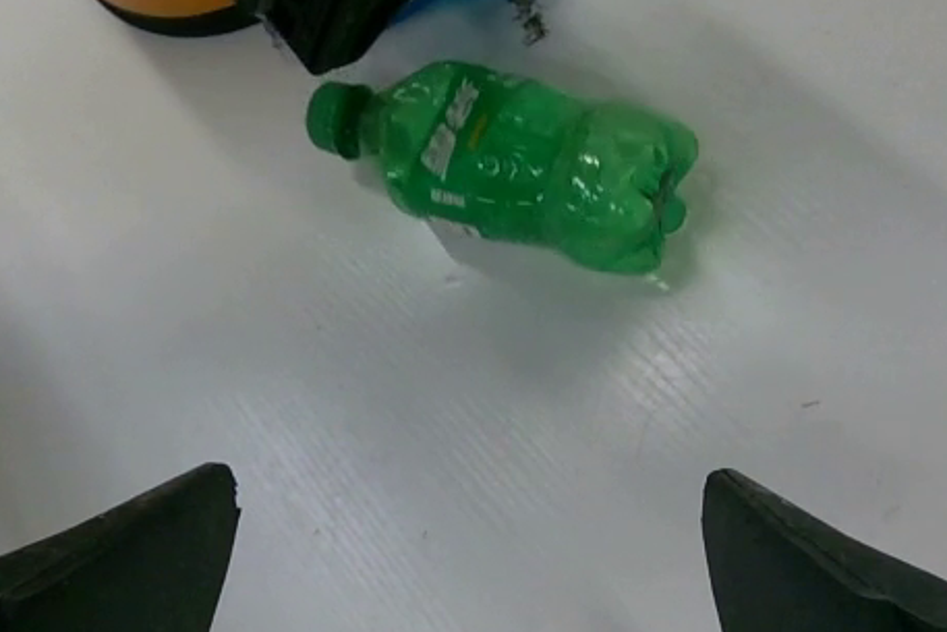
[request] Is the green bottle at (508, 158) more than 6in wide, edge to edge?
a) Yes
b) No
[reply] b
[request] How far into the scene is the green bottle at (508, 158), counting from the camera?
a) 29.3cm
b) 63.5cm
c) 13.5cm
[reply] a
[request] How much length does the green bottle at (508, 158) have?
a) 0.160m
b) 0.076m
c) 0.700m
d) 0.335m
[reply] a
